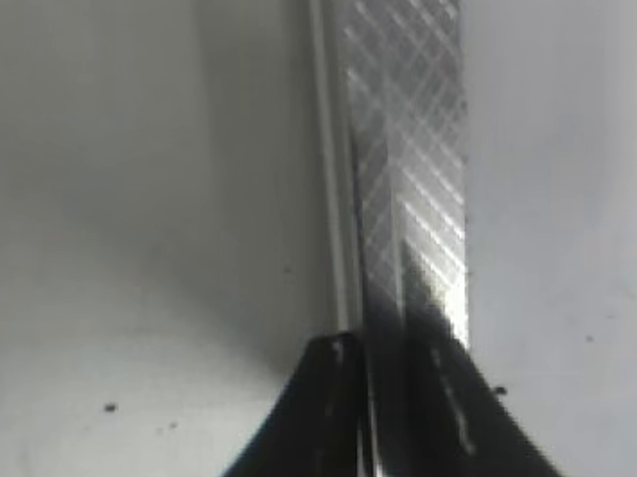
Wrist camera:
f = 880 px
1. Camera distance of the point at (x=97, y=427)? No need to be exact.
The camera is 5 in from the point at (x=97, y=427).
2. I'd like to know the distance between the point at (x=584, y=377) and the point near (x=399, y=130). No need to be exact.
Straight line: 2 in.
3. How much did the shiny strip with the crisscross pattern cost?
I can't tell its price from the photo.
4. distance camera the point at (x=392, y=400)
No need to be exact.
5 in or so.
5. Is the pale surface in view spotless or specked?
Specked with dark spots
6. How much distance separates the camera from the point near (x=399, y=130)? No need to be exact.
4 in or so.
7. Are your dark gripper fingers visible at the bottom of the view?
Yes, they are
